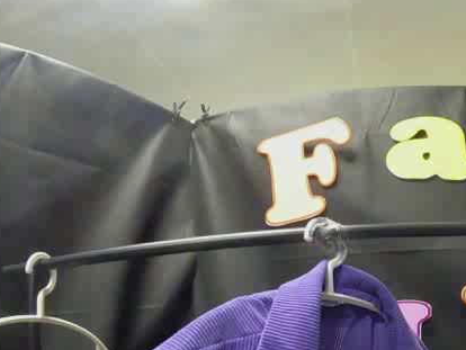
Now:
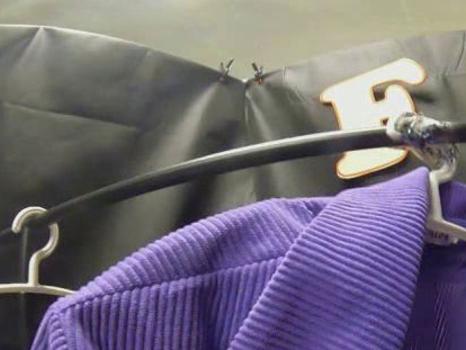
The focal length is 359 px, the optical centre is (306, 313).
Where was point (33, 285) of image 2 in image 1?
[40, 316]
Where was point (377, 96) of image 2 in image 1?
[307, 152]
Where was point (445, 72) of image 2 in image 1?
[368, 131]
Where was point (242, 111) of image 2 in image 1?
[187, 153]
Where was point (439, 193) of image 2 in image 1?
[333, 274]
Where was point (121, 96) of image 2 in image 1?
[88, 135]
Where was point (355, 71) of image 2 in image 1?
[291, 125]
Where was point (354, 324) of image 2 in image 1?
out of view
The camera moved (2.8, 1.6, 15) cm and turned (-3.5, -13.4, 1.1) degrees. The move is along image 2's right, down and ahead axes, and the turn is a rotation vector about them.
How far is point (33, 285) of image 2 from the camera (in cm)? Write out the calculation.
Same point in image 1: (40, 316)
Lens distortion: too large to triangulate
Depth by eye ≈ 27.9 cm
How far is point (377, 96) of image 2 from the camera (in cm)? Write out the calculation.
Same point in image 1: (307, 152)
Lens distortion: too large to triangulate
Depth by eye ≈ 66.0 cm
